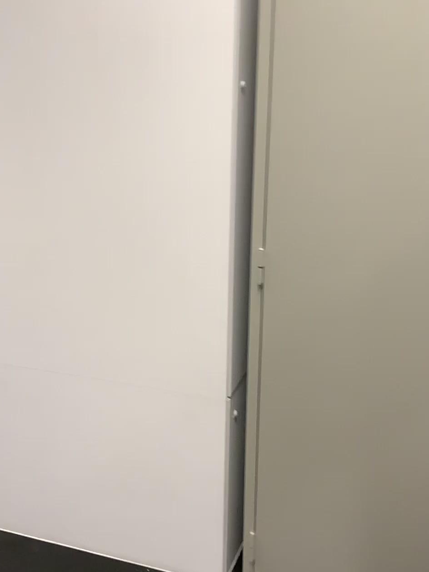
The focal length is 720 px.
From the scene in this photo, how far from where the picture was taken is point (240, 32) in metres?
1.62

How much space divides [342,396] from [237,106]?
0.74 meters

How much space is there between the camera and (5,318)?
2.05 meters

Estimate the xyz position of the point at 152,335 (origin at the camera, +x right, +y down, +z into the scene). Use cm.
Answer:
(-17, 13, 192)

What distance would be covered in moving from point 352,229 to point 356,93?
0.30m

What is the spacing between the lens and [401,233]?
1620mm

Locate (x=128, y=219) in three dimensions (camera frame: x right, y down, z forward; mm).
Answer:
(-221, -170, 1841)

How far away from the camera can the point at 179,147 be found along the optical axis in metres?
1.75

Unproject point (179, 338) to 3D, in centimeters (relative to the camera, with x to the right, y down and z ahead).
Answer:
(-9, 14, 189)

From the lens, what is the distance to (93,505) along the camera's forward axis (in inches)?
84.3

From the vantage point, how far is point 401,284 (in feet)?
5.43

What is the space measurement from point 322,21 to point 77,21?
59 cm

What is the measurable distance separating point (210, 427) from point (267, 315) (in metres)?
0.38

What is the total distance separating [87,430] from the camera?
207cm

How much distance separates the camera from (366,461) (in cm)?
181

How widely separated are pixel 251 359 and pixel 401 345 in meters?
0.37

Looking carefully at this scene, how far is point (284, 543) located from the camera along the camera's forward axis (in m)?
1.95

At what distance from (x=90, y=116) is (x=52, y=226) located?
1.03 ft
